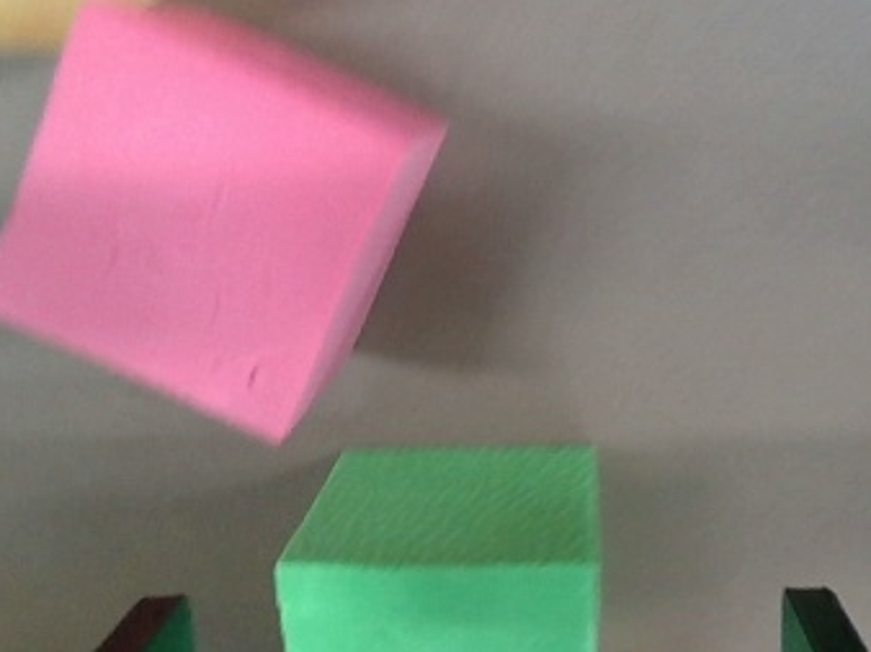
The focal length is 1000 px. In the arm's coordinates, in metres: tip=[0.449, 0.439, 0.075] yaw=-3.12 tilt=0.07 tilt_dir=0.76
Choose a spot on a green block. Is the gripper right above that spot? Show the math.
Green block: at (447, 640)
Where the gripper would land: (498, 561)
Error right in the image ≈ -0.009 m
Error up in the image ≈ -0.013 m
Image right, in the arm's axes = (cos(yaw), sin(yaw)) = (cos(-3.12), sin(-3.12)) = (-1.000, -0.022)
Image up, in the arm's axes = (-sin(yaw), cos(yaw)) = (0.022, -1.000)
Move = error right · image right + error up · image up = -0.009 · (-1.000, -0.022) + (-0.013) · (0.022, -1.000) = (0.009, 0.013) m
Goal = tip + move = (0.449, 0.439) + (0.009, 0.013) = (0.458, 0.452) m
Length of the move = √(0.009² + 0.013²) = 0.016 m
Lined up (within 0.02 m)? 0.016 < 0.02, so yes
